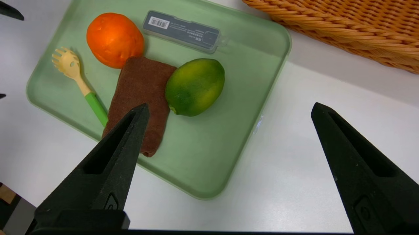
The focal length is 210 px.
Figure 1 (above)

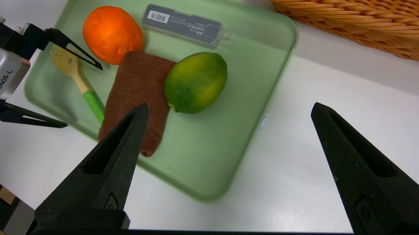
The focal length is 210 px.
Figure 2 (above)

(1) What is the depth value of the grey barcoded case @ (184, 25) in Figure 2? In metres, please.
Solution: The distance between the lens and the grey barcoded case @ (184, 25) in Figure 2 is 0.306 meters.
